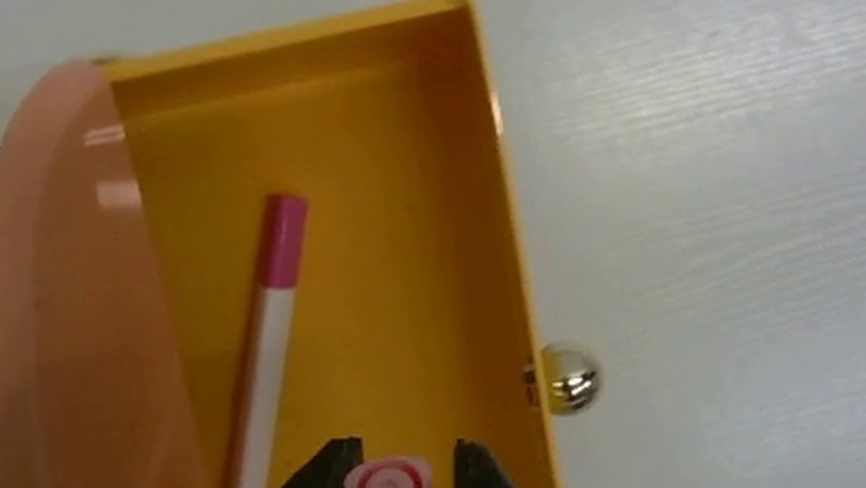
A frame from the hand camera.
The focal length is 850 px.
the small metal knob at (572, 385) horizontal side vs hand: right
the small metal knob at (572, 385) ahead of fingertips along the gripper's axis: 7.1 centimeters
